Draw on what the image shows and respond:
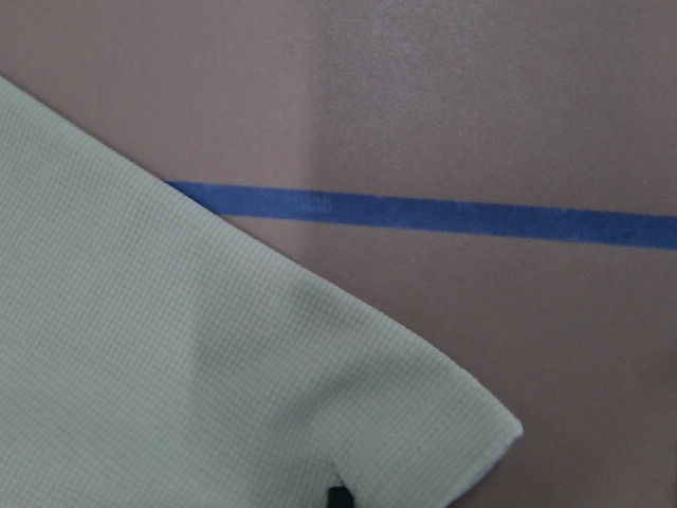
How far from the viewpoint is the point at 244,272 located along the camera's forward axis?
0.154 meters

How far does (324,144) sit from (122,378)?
0.100 meters

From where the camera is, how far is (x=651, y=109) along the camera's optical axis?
0.150 m

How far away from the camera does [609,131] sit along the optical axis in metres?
0.151

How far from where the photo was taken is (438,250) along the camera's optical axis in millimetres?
156

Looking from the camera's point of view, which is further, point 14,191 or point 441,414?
point 14,191

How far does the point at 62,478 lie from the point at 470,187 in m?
0.161

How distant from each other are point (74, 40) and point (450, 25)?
0.128 meters

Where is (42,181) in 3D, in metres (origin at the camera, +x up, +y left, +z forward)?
(0.024, 0.100, 0.165)

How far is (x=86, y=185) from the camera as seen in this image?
6.41 inches

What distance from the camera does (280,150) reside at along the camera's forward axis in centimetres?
16.1

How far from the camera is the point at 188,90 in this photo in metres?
0.165

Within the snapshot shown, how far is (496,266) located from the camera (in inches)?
6.06

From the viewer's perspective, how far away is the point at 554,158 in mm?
153

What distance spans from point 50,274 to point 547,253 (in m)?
0.162

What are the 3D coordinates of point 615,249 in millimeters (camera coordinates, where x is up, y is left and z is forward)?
(1, -85, 150)

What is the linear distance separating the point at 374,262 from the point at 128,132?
0.094m

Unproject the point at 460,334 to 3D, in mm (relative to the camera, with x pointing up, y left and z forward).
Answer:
(-26, -38, 154)

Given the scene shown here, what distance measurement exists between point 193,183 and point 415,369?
94 mm
